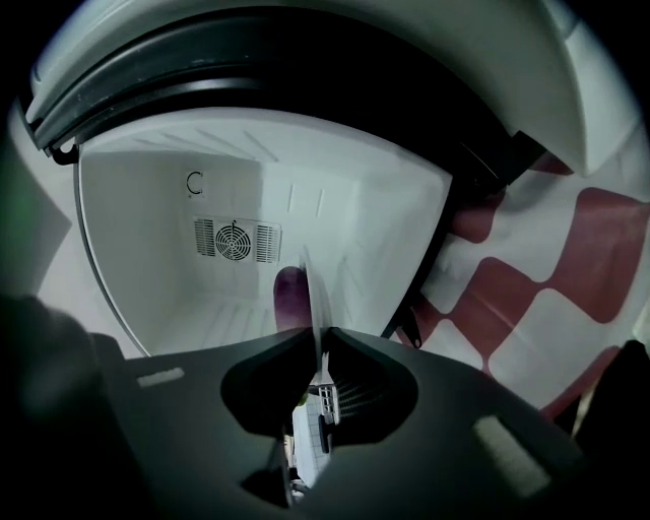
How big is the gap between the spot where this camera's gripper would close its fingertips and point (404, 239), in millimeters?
140

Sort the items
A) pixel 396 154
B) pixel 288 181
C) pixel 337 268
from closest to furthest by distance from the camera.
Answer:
pixel 396 154, pixel 288 181, pixel 337 268

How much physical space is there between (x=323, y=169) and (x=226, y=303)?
411 mm

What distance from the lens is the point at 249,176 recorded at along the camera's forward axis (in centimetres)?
26.4

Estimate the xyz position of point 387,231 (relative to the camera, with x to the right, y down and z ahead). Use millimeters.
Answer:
(85, -35, 203)

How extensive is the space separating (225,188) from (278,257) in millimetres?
191

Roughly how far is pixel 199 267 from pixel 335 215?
0.37 m

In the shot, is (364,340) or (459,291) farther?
(459,291)

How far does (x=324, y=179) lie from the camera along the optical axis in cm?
28.8

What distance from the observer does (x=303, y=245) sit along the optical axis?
35.1 cm

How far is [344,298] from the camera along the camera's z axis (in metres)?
0.32

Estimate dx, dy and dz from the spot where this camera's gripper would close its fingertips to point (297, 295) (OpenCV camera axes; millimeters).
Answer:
(-19, -19, 26)

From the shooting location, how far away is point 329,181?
0.956 feet

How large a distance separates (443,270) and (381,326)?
112 mm

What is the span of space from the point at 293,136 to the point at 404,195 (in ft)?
0.43

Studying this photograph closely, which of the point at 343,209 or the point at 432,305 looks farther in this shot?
the point at 343,209

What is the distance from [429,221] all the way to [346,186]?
0.20m

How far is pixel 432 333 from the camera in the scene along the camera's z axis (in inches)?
6.51

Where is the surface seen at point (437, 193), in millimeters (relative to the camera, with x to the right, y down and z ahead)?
(109, -62, 126)

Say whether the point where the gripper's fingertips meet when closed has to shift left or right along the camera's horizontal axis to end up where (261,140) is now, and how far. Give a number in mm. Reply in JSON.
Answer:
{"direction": "left", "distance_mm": 57}

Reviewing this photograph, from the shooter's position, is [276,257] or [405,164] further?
[276,257]

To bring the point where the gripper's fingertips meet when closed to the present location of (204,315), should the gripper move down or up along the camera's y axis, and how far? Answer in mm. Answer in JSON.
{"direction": "down", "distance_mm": 96}

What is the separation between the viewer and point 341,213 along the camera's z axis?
0.33 meters

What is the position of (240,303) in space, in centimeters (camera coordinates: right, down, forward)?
(-23.7, 12.9, 38.1)

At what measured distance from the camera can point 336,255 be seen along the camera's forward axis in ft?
1.22

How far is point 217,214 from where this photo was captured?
287mm

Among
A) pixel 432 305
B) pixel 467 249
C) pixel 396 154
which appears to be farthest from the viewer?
pixel 432 305
